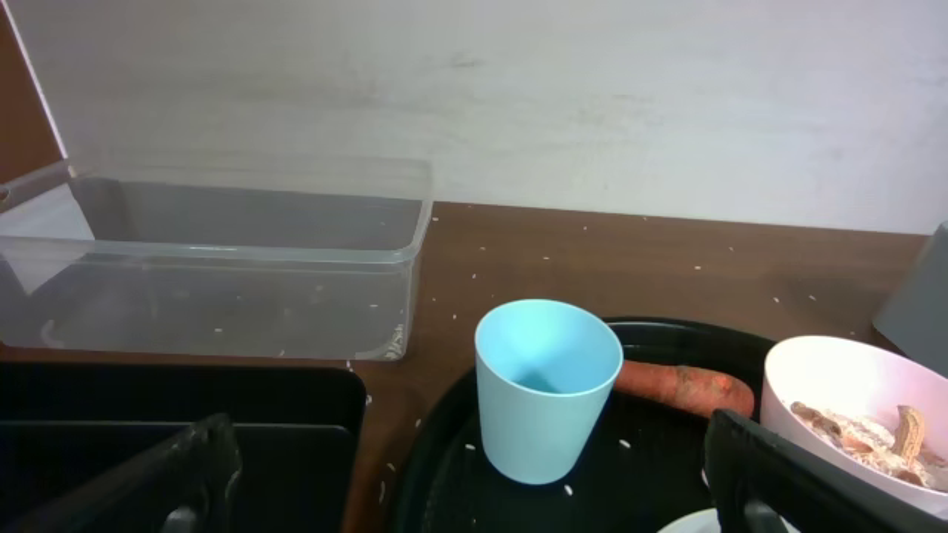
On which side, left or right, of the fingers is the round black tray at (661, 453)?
right
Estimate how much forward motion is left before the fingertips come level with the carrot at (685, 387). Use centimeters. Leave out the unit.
17.5
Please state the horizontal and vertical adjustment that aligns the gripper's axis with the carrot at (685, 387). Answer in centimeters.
13.7 to the right; 13.5 down
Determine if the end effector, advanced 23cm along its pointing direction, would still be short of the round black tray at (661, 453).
No
